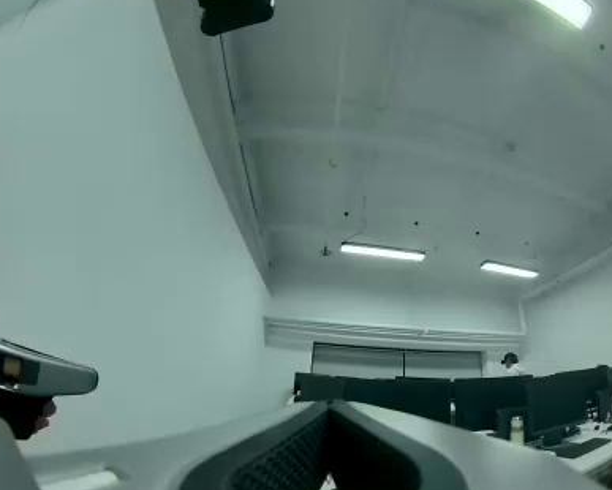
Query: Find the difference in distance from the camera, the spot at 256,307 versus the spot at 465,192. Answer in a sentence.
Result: The additional distance from the camera to the spot at 256,307, beyond the spot at 465,192, is 0.63 metres.
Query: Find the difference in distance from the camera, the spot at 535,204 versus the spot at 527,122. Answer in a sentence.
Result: The additional distance from the camera to the spot at 535,204, beyond the spot at 527,122, is 0.76 metres.
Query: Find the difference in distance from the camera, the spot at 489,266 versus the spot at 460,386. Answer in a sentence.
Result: The additional distance from the camera to the spot at 489,266, beyond the spot at 460,386, is 1.77 metres.
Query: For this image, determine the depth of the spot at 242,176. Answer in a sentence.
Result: The camera is separated from the spot at 242,176 by 2.81 metres.
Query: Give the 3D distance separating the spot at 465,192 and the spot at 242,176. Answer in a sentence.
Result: The direct distance between the spot at 465,192 and the spot at 242,176 works out to 2.82 metres.
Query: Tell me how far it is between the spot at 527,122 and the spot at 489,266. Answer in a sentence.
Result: The distance separating the spot at 527,122 and the spot at 489,266 is roughly 2.09 metres.
